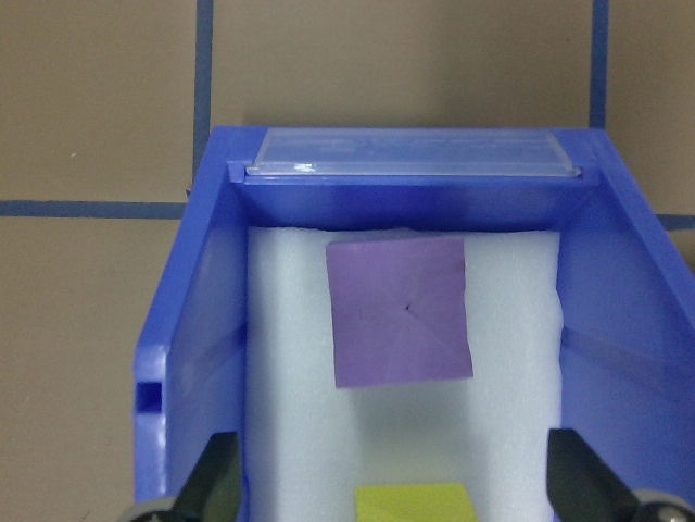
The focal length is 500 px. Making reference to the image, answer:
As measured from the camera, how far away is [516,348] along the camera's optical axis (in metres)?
0.281

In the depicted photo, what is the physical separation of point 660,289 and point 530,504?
14.9 cm

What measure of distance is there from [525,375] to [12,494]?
1.049 ft

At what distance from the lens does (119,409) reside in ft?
1.019

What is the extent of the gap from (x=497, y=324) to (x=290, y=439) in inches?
5.22

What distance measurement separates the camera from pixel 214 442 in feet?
0.432

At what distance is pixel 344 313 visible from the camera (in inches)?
8.83

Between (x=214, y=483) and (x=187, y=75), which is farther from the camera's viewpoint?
(x=187, y=75)

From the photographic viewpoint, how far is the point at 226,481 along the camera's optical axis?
4.98 inches

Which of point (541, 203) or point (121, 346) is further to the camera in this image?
point (121, 346)

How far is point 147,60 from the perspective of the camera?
0.308 m

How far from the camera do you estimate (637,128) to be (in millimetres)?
306

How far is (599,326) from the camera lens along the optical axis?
244mm

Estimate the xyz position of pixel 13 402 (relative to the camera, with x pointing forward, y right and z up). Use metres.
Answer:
(0.309, -0.209, -0.087)

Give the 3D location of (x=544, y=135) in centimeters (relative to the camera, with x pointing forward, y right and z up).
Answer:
(26.6, 10.2, 6.7)

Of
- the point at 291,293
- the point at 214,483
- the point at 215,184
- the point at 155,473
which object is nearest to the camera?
the point at 214,483

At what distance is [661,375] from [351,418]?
154 mm

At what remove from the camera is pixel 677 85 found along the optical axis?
12.01 inches

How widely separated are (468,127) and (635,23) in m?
0.120

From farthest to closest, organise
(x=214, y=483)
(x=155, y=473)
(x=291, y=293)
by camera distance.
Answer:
(x=291, y=293), (x=155, y=473), (x=214, y=483)

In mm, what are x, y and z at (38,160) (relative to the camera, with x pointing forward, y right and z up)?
(307, -192, 62)

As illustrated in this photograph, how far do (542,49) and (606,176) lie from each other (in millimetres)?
109

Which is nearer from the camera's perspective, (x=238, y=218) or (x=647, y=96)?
(x=238, y=218)
